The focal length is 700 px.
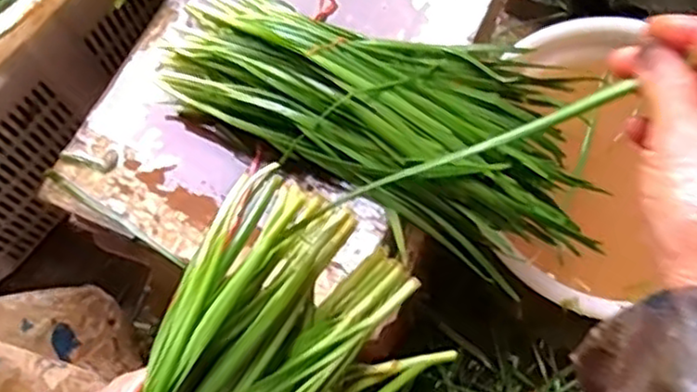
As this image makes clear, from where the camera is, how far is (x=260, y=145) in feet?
2.20

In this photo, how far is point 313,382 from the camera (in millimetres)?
355

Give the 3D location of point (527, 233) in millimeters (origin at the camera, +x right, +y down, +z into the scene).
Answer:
(172, 37, 657)

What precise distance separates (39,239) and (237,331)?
2.109ft

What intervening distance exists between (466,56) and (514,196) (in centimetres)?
15.5

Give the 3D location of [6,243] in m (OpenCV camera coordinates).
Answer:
(-0.404, 0.056, 0.864)

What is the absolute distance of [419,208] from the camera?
2.134 feet

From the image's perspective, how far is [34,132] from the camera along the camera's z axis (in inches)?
30.94

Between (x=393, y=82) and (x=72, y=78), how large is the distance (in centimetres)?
37.5

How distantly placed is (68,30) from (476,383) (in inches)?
23.52

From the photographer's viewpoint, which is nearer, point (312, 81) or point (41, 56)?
point (312, 81)

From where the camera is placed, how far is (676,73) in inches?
11.40

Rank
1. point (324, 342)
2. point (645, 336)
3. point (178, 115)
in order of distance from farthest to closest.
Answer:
point (178, 115), point (324, 342), point (645, 336)

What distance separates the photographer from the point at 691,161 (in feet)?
0.86

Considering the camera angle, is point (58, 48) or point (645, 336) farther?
point (58, 48)

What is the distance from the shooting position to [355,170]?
2.031ft

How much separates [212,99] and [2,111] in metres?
0.24

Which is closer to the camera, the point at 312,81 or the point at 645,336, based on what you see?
the point at 645,336

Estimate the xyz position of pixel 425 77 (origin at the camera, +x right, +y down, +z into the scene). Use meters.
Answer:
(0.073, -0.113, 0.653)

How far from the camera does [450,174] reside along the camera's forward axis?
60.6 cm

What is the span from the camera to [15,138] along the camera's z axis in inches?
30.12

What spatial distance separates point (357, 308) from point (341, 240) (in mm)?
36

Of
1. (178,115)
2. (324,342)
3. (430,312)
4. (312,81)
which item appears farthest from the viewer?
(430,312)
